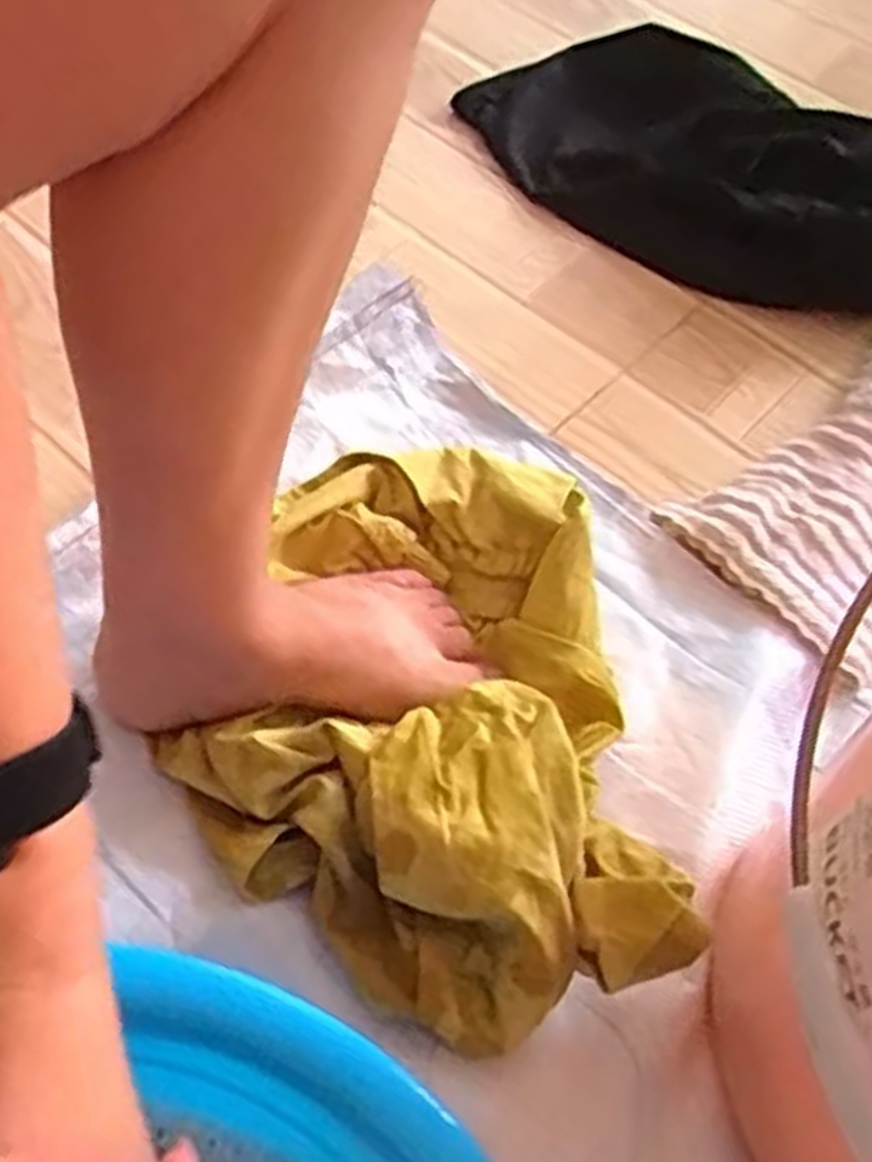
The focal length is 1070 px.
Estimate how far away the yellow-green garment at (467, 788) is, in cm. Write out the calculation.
Opposite edges: (339, 456), (506, 1056)
Real size ≈ 29.8 cm
Apparent size = √((506 − 339)² + (1056 − 456)²) = 623 px
Depth = focal length × real size / apparent size = 1070 × 29.8 / 623 = 51.2 cm
